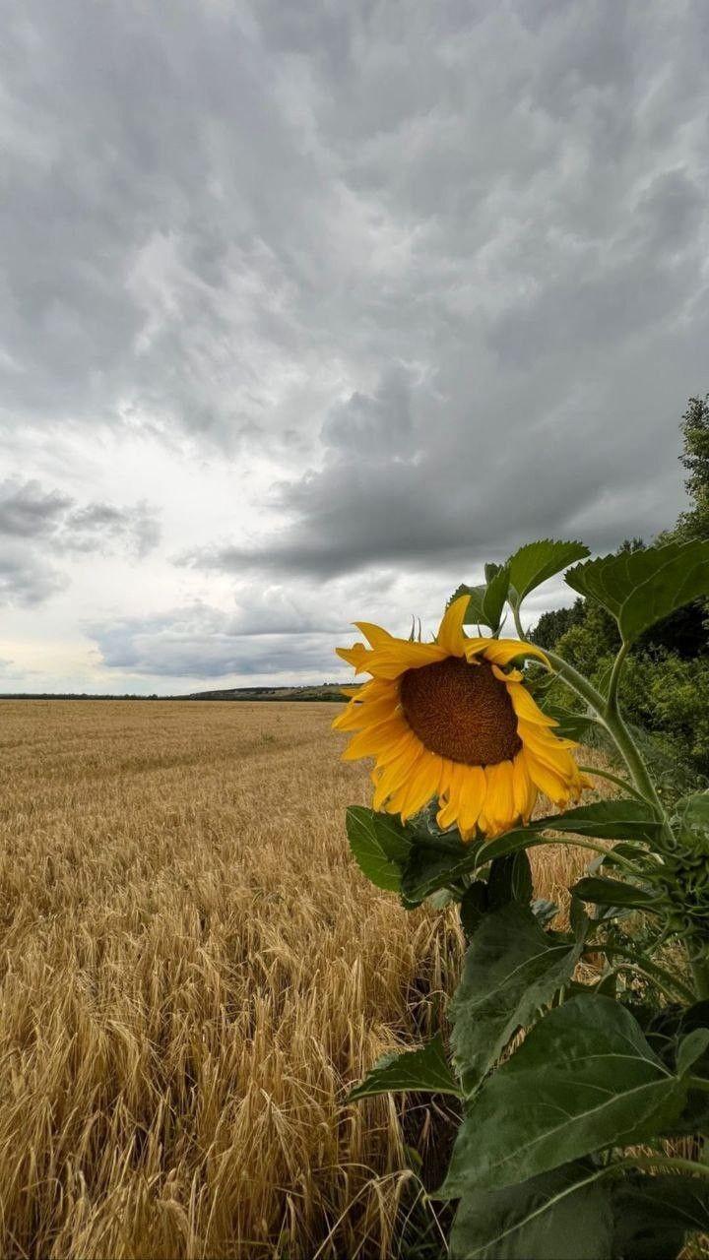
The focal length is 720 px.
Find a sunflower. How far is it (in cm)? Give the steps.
Location: (454, 728)
Edges: (338, 648), (565, 804)
Span in pixels = √((565 - 338)² + (804 - 648)²) = 275 px
Physical span ≈ 19.3 cm
Depth = focal length × physical span / span in pixels = 720 × 19.3 / 275 = 50.5 cm
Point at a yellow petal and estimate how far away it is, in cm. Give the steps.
Location: (402, 658)
Edges: (363, 666), (445, 652)
Span in pixels = √((445 - 363)² + (666 - 652)²) = 83 px
Physical span ≈ 5.8 cm
Depth = focal length × physical span / span in pixels = 720 × 5.8 / 83 = 50.3 cm
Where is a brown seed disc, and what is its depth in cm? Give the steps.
Location: (461, 712)
Edges: (405, 673), (517, 751)
Span in pixels = √((517 - 405)² + (751 - 673)²) = 136 px
Physical span ≈ 9.5 cm
Depth = focal length × physical span / span in pixels = 720 × 9.5 / 136 = 50.3 cm
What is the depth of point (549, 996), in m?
0.437
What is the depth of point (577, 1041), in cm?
44.0
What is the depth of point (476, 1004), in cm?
47.4
